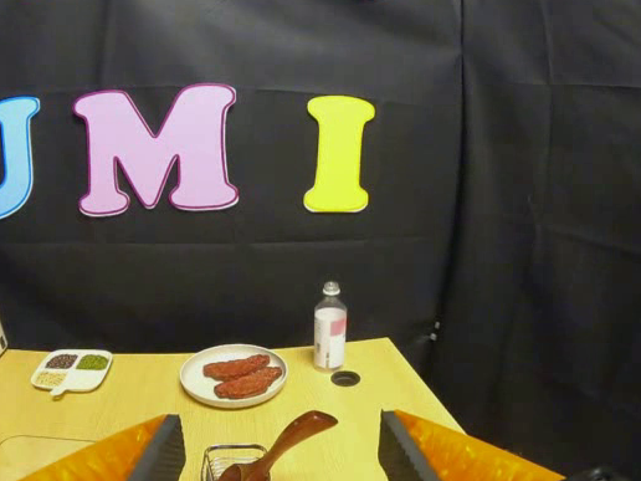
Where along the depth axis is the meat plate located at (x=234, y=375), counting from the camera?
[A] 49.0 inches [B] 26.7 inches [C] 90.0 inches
[B]
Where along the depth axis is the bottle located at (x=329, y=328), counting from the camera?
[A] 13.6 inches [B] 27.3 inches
[B]
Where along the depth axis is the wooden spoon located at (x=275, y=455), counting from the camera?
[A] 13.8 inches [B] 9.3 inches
[A]
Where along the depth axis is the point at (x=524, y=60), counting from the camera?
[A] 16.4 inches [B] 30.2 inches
[B]
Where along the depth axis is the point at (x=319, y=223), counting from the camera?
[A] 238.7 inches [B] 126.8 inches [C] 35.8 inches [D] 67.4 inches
[C]
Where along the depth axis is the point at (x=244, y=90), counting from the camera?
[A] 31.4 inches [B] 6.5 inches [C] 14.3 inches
[A]
